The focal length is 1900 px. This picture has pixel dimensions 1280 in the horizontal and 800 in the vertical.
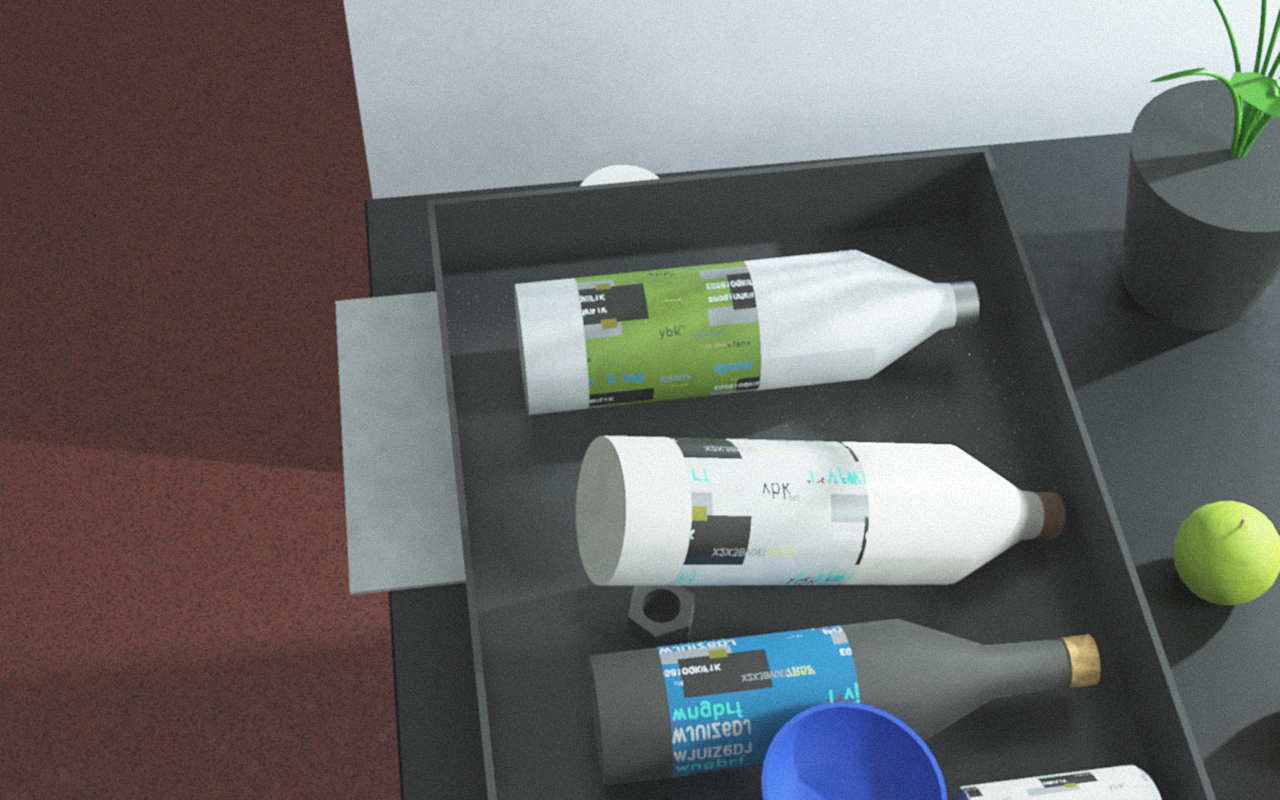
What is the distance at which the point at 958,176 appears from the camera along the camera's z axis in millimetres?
1370

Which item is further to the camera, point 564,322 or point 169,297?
point 169,297

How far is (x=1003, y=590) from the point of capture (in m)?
1.22

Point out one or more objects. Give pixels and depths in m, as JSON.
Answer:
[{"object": "nut", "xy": [657, 630], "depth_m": 1.175}]

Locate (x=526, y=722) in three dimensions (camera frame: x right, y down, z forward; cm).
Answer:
(-6.9, 19.7, 115.9)

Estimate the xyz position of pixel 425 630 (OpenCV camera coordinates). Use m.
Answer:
(-0.135, 0.146, 1.200)

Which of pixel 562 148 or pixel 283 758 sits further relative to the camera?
pixel 283 758

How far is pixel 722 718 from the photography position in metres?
1.09

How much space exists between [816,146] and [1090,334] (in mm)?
551

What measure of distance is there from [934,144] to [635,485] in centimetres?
88.2

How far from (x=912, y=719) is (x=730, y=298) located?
30.8 cm

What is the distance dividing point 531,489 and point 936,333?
1.026 feet

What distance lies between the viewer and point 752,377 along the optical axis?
126.4 centimetres

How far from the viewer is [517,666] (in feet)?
3.88

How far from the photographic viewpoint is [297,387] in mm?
2280

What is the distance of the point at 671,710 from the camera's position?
3.560ft

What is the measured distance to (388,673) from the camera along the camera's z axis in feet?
6.73

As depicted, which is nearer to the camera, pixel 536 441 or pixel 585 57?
pixel 536 441
